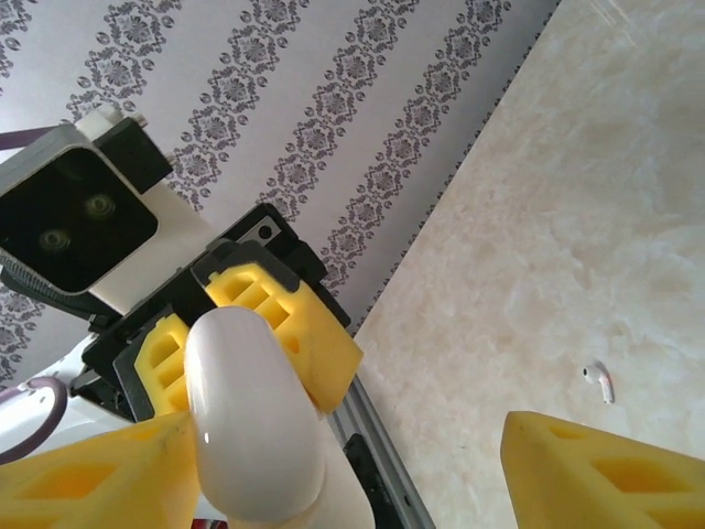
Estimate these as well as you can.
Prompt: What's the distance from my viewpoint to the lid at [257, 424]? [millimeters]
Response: 84 mm

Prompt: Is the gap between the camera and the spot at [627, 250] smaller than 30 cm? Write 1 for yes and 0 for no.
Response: 0

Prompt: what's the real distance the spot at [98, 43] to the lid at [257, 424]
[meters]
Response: 0.634 m

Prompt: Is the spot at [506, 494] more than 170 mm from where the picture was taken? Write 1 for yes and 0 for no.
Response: 1

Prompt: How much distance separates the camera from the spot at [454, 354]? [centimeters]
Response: 51.9 cm

